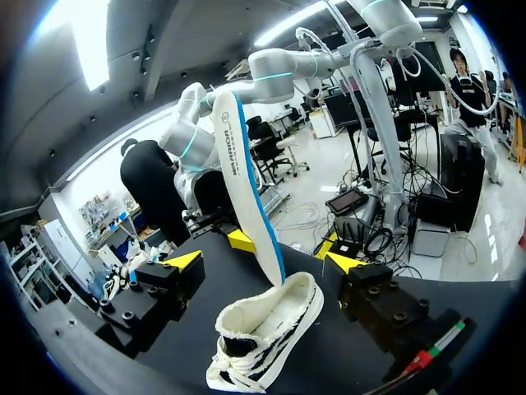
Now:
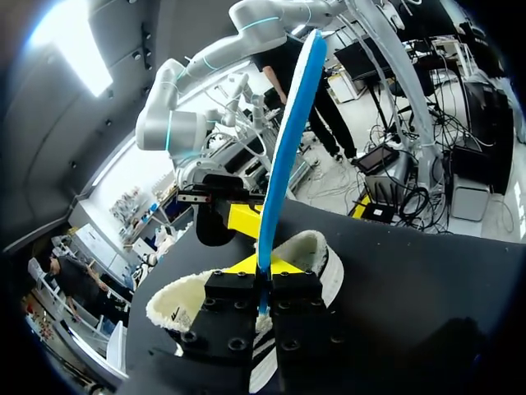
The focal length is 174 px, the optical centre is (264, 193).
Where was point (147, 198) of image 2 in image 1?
[117, 205]
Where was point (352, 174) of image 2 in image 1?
[322, 210]
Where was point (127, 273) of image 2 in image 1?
[91, 279]
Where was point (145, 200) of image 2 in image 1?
[115, 207]
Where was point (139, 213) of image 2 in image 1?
[107, 219]
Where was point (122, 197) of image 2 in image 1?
[92, 199]
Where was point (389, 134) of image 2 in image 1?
[361, 179]
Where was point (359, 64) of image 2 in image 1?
[344, 111]
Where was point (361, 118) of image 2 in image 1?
[336, 158]
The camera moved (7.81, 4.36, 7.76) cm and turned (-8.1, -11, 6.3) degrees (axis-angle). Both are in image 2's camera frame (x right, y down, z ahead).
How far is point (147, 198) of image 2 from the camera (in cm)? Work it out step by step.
Same point in image 1: (117, 205)
Lens distortion: too large to triangulate
Depth by eye ≈ 393.7 cm
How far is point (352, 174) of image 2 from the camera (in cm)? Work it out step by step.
Same point in image 1: (322, 210)
Lens distortion: too large to triangulate
Depth by eye ≈ 146.6 cm
